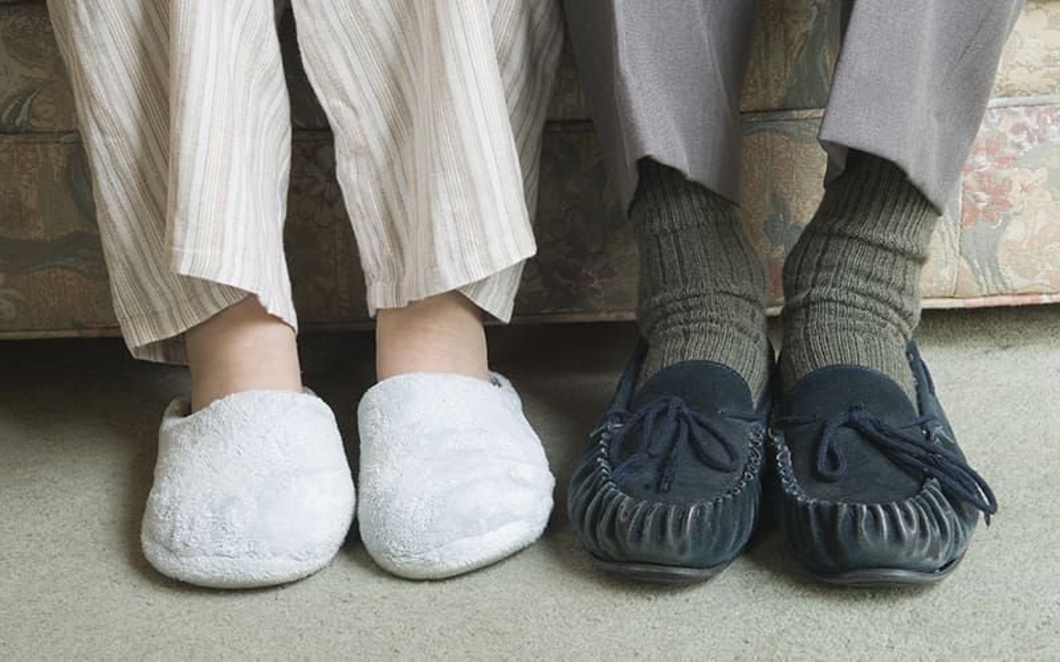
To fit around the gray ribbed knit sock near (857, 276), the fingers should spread 7 cm.
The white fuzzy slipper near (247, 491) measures 11 cm across.
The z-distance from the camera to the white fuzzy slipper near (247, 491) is 88 cm.
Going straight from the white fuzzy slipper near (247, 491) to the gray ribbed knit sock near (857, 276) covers 34 cm.
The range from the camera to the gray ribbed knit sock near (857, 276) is 94 cm.
